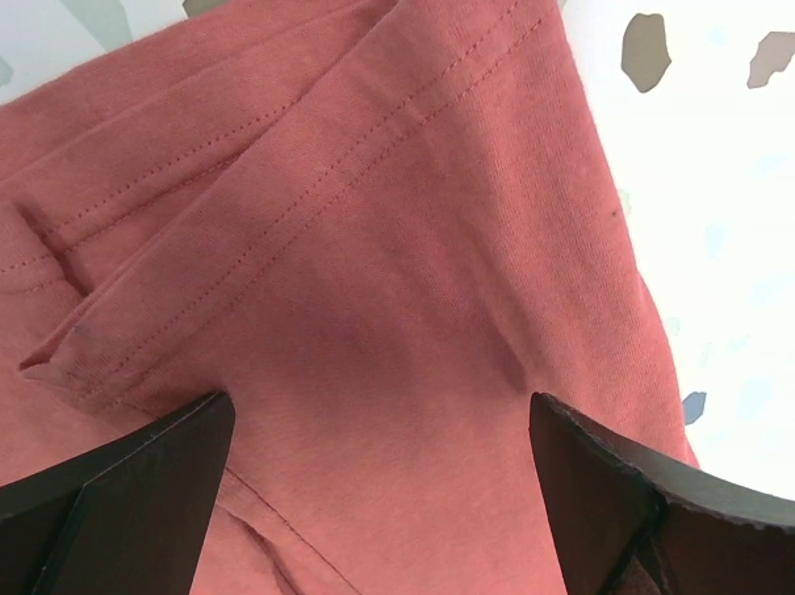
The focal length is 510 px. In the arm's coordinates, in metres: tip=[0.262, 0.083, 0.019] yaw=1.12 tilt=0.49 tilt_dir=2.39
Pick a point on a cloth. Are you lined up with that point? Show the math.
Cloth: at (335, 213)
Spot straight below the gripper: (375, 393)
Error right in the image ≈ -0.010 m
Error up in the image ≈ 0.054 m
Image right, in the arm's axes = (cos(yaw), sin(yaw)) = (cos(1.12), sin(1.12)) = (0.436, 0.900)
Image up, in the arm's axes = (-sin(yaw), cos(yaw)) = (-0.900, 0.436)
Move = error right × image right + error up × image up = -0.010 × (0.436, 0.900) + 0.054 × (-0.900, 0.436) = (-0.053, 0.015) m
New position = tip + move = (0.262, 0.083) + (-0.053, 0.015) = (0.209, 0.098) m
Distance to move = √((-0.053)² + 0.015²) = 0.055 m
Lined up (within 0.02 m)? 0.055 ≥ 0.02, so no
